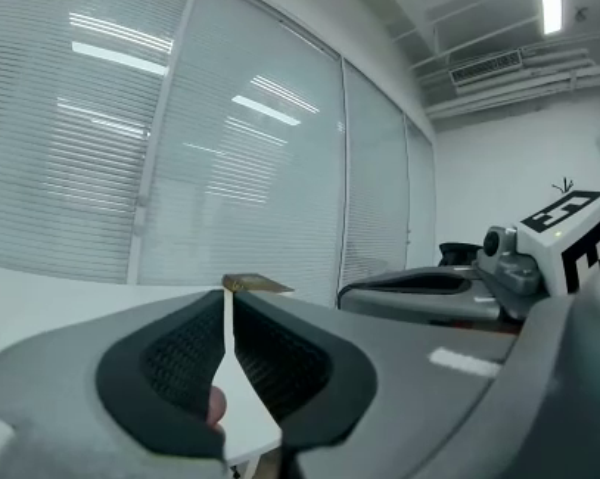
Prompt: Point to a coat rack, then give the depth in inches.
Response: No coat rack in view

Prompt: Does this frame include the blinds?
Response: Yes

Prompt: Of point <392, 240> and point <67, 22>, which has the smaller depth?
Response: Point <67, 22>

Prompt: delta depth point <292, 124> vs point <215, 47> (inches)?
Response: 14.2 in

